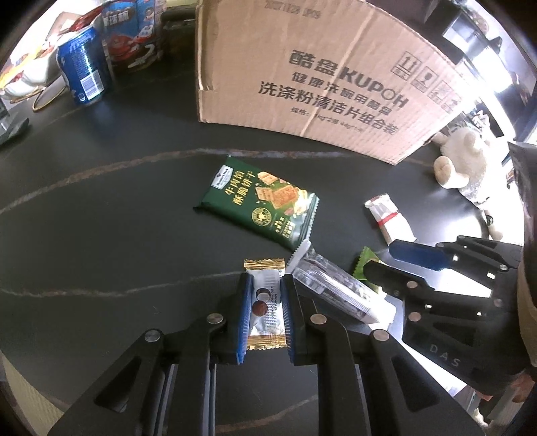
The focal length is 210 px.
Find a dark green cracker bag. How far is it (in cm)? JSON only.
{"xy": [262, 203], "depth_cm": 15.2}
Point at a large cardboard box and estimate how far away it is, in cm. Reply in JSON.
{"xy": [319, 77], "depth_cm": 11.9}
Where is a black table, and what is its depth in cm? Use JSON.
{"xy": [101, 218], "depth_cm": 13.2}
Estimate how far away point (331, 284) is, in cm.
14.0
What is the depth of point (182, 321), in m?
0.125
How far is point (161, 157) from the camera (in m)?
0.159
